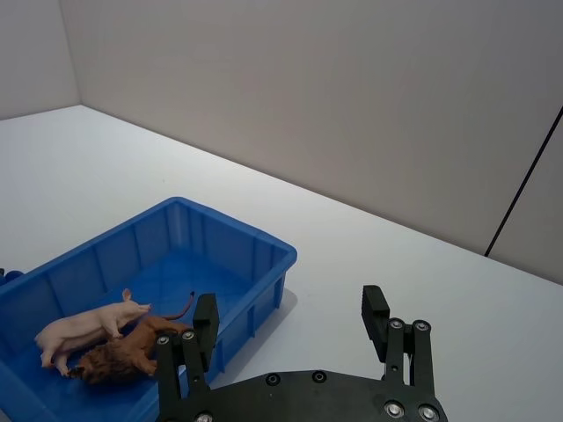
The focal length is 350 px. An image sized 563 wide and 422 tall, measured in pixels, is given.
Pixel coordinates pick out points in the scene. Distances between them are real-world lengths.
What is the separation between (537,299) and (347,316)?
24.4 centimetres

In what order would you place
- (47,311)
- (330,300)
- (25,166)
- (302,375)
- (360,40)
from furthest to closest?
(25,166) > (360,40) > (330,300) > (47,311) > (302,375)

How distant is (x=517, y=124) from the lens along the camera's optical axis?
0.414m

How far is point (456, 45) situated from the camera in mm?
413

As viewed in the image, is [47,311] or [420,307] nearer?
[47,311]

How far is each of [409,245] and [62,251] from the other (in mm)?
466

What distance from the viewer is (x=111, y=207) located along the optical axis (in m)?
0.520

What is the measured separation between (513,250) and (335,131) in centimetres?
30.8

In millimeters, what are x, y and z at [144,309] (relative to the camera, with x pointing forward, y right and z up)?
(340, -133, -97)

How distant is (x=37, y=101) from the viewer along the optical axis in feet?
2.664

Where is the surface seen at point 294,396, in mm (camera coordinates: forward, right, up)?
(106, 5, -57)

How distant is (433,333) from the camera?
1.216 ft

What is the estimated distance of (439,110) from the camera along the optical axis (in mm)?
455

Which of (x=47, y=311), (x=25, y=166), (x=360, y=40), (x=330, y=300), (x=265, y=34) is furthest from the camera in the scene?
(x=25, y=166)

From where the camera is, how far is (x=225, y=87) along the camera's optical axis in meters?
0.629

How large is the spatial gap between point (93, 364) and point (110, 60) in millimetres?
718

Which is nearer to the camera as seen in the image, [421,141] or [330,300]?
[330,300]

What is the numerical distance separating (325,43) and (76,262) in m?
0.426

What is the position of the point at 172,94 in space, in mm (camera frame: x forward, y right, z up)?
(710, -219, 241)

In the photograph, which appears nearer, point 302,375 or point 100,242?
point 302,375

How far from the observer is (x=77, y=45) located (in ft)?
2.654

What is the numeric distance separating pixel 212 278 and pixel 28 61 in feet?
2.391

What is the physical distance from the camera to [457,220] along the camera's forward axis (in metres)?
0.506
